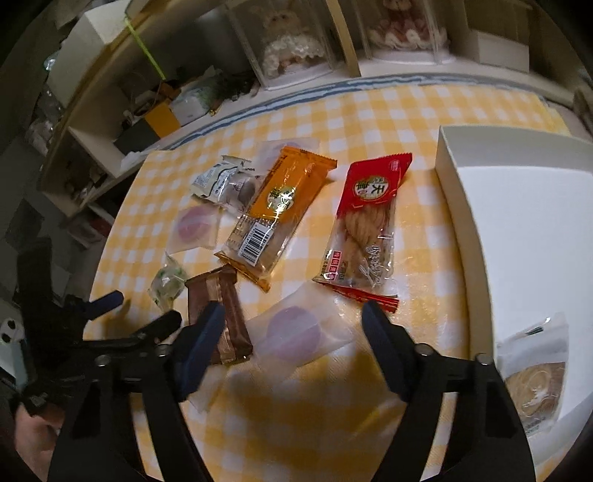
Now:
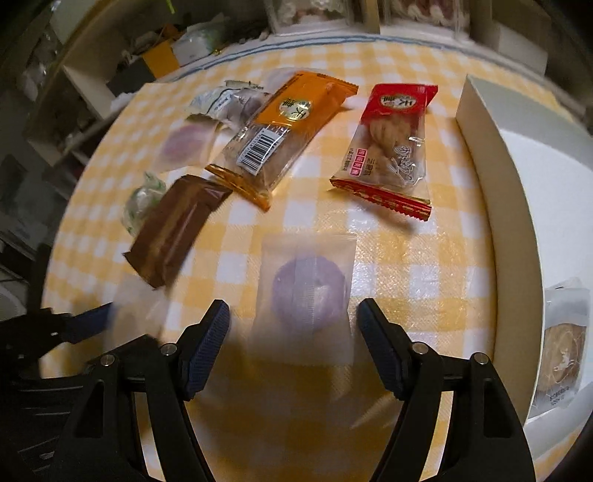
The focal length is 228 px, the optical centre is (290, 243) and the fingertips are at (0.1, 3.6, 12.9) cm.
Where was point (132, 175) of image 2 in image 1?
[152, 249]
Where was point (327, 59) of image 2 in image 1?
[311, 121]
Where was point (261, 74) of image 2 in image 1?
[253, 144]
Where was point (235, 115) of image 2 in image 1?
[233, 200]
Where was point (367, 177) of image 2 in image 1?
[342, 280]
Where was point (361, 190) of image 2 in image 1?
[338, 288]
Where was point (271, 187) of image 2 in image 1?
[270, 269]
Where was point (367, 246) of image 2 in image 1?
[348, 322]
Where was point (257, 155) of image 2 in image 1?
[253, 249]
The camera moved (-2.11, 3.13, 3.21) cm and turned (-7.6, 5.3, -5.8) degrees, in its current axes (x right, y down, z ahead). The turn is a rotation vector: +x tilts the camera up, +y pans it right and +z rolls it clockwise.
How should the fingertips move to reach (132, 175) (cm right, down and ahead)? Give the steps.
Same point in image 1: (152, 249)
Lens distortion: too large to triangulate
Estimated depth: about 19.1 cm
Right of the camera: about -16.8 cm
Down from the camera: about -7.2 cm
Offset = (right, down, depth) - fingertips = (-16.8, -7.2, 19.1) - (0.1, 3.6, 12.9) = (-16.9, -10.8, 6.2) cm
Is that point where the fingertips would close? no
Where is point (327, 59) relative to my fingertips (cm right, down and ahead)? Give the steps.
Same point in image 1: (311, 121)
Lens distortion: too large to triangulate
Estimated depth: about 18.6 cm
Right of the camera: about 4.0 cm
Down from the camera: about -20.1 cm
Offset = (right, down, depth) - fingertips = (4.0, -20.1, 18.6) - (0.1, 3.6, 12.9) = (3.9, -23.7, 5.7) cm
Is that point where the fingertips would close? no
